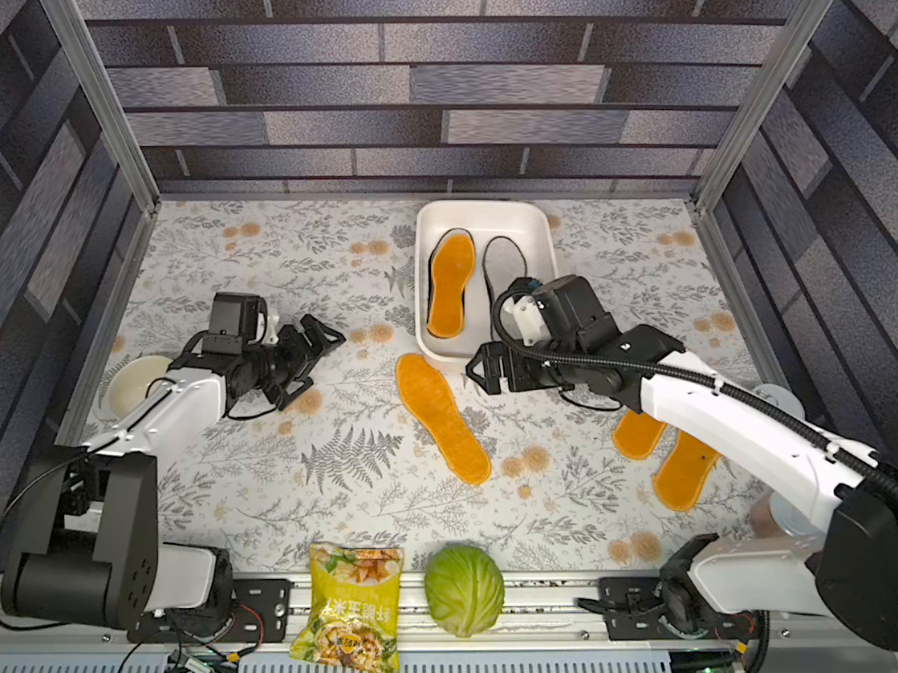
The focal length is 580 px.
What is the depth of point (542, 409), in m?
0.940
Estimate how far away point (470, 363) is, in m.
0.799
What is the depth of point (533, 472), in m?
0.873
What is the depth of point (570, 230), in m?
1.185
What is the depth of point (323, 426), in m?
0.920
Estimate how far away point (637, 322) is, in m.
1.045
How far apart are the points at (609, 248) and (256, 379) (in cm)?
74.1
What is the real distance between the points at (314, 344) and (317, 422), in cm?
18.2
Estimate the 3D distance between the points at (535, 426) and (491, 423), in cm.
6.9
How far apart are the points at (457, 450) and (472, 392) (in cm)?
10.5
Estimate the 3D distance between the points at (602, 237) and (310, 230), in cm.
58.9
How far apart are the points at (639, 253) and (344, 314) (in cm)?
59.1
